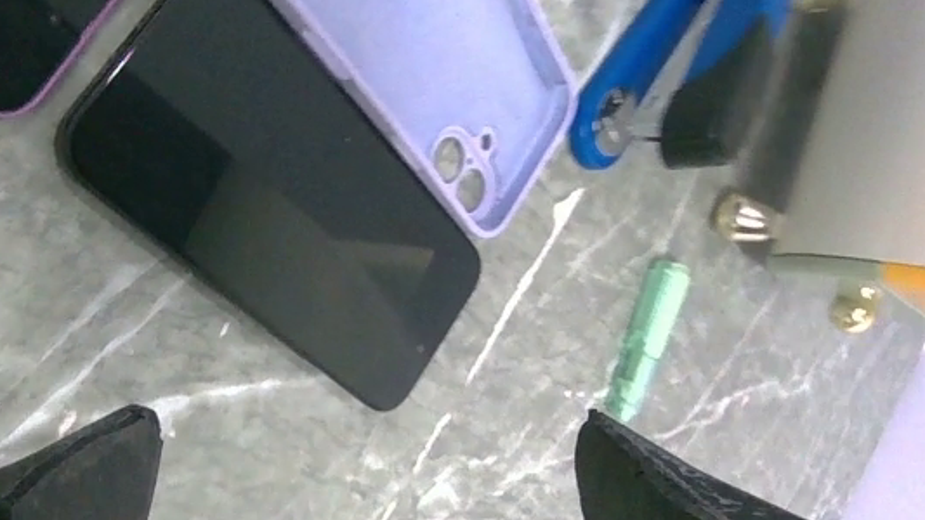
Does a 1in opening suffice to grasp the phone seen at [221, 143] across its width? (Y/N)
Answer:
N
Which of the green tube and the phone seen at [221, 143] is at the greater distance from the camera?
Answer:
The green tube
